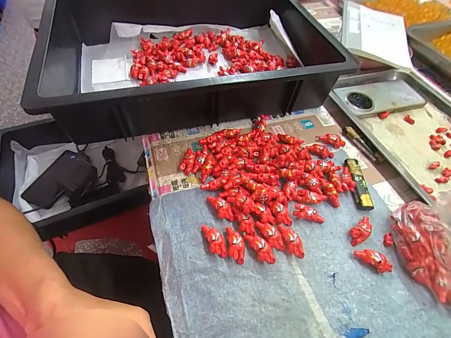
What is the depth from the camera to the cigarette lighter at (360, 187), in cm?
34.4
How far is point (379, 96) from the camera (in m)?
0.449
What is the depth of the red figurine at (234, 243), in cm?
28.4
